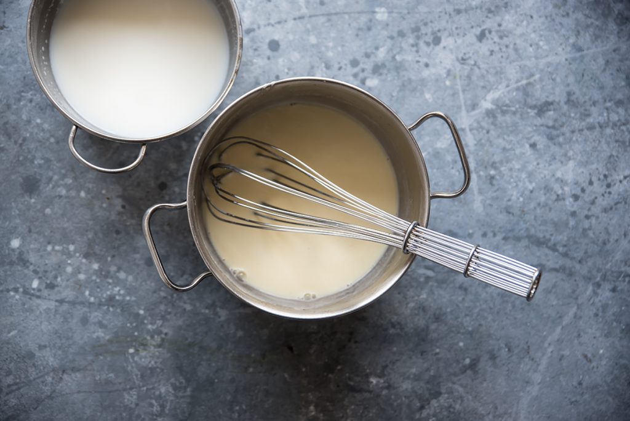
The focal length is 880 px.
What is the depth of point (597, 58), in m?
0.849
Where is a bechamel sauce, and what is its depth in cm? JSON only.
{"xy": [307, 251], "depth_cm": 78.1}
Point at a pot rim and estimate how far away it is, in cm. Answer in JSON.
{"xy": [212, 263], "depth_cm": 73.3}
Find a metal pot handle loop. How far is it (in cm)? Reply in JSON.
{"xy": [155, 249], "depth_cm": 73.1}
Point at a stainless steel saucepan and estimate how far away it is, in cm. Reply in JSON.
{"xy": [394, 151], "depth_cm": 77.9}
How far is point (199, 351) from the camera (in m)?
0.813
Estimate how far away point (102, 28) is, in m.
0.765
